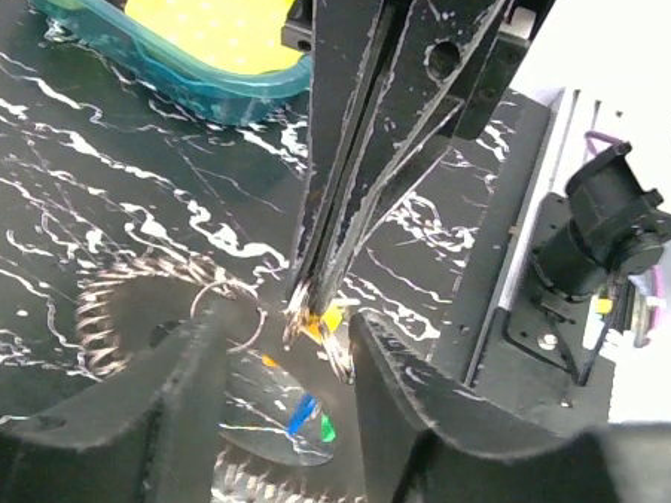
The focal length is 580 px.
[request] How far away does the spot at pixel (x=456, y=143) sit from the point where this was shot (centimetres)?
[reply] 64.7 centimetres
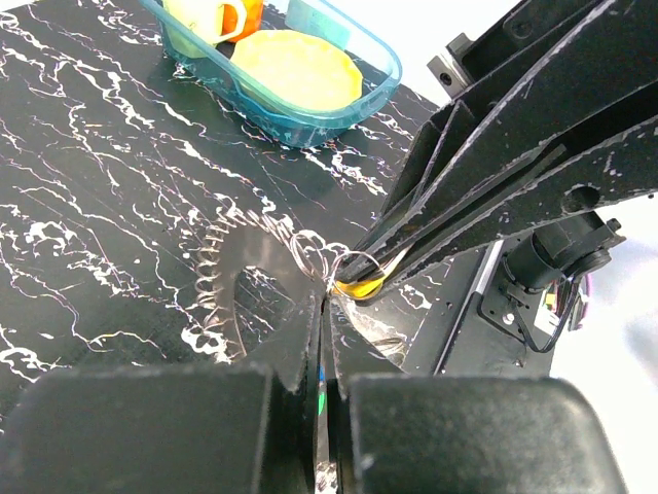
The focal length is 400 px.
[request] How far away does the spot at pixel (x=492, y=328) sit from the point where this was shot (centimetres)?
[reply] 48.6 centimetres
